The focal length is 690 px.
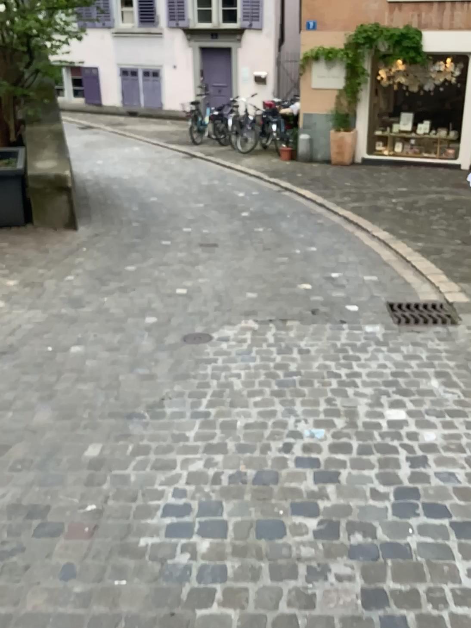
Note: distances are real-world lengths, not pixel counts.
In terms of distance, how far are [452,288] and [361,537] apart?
2.90 m

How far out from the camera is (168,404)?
3238 millimetres

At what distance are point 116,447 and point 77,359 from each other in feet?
3.28

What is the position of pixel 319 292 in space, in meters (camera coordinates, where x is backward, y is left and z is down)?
(-4.91, -0.60, -0.16)

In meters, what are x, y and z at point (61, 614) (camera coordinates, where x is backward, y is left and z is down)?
(-2.03, 0.49, 0.85)

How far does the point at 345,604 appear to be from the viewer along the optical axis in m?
2.02

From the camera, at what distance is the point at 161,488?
259 centimetres

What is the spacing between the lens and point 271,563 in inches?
86.5

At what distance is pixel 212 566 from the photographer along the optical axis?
2196 mm

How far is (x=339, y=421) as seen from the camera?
3.04 metres

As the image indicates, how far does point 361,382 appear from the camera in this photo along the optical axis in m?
3.41

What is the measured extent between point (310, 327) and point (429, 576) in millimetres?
2194

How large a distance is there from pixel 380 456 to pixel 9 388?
1.81m

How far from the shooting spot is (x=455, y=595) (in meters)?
2.04

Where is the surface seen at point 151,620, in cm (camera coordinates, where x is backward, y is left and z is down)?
(-200, 23, 85)

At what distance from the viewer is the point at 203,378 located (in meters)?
3.51
